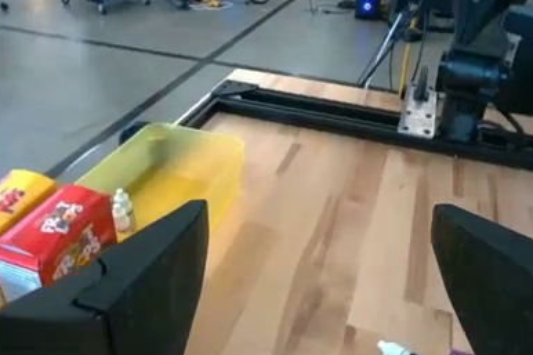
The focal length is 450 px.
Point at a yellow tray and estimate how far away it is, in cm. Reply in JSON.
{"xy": [174, 166], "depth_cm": 54.5}
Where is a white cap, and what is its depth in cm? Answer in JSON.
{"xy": [395, 354], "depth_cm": 34.2}
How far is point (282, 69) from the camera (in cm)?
314.0
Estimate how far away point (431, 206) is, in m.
0.524
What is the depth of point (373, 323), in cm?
38.1
